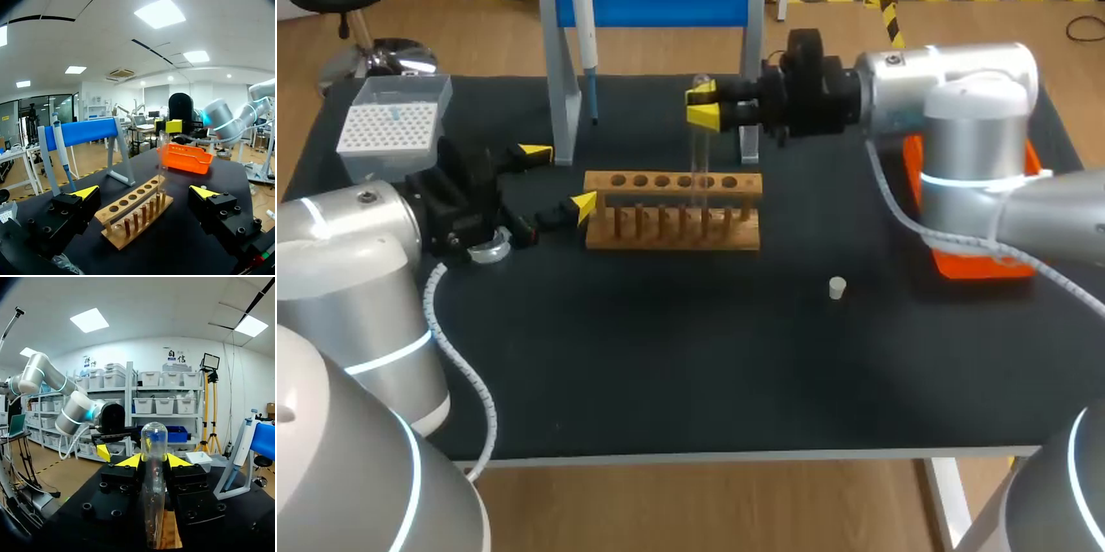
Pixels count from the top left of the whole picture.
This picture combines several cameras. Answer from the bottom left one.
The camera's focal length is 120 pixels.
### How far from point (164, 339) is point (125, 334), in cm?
About 88.2cm

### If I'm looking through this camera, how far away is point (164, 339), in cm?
About 221.3cm

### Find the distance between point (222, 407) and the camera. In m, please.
About 2.012m

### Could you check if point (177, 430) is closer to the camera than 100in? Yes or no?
Yes

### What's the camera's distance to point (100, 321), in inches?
About 65.1in

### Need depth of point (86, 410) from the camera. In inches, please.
About 16.7in

